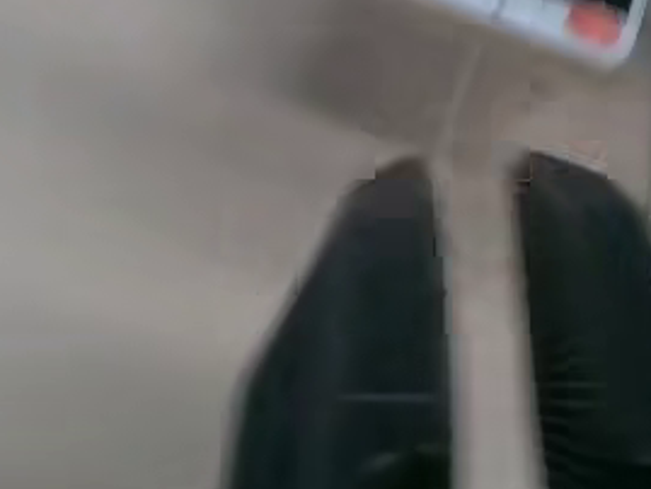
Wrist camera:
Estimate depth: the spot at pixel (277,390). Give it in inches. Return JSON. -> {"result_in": 2.7}
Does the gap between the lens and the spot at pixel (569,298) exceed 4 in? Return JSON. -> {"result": false}
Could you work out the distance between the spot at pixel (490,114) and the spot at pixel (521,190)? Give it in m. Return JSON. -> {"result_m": 0.140}
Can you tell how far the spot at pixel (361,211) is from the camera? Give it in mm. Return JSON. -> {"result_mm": 83}
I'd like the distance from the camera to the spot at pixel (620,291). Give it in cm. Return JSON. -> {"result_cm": 7.3}
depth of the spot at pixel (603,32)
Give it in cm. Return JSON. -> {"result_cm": 19.8}
